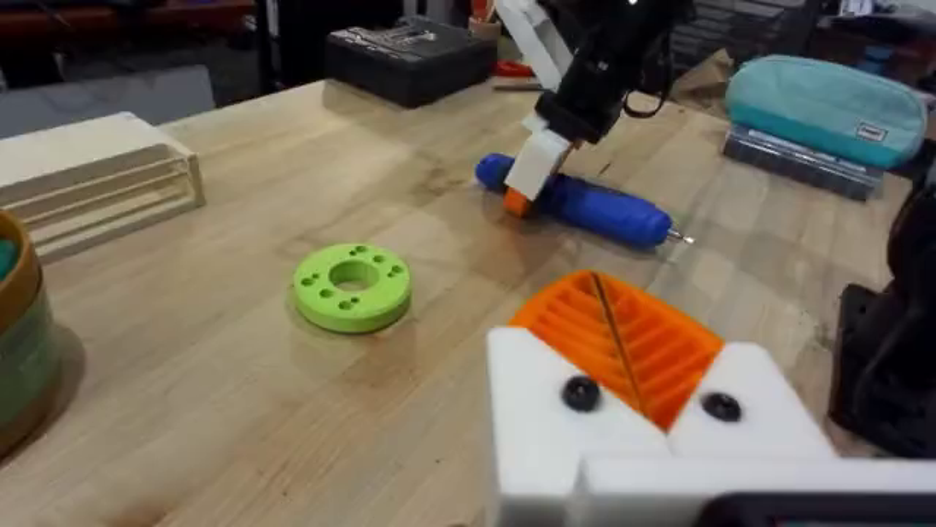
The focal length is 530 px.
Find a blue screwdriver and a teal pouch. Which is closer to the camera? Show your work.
Blue screwdriver: at (593, 207), depth ≈ 51.8 cm
Teal pouch: at (824, 104), depth ≈ 71.6 cm
Depths: 51.8 < 71.6
Closer to the camera: blue screwdriver
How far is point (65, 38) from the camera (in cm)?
119.0
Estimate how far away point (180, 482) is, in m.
0.28
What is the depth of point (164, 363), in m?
0.34
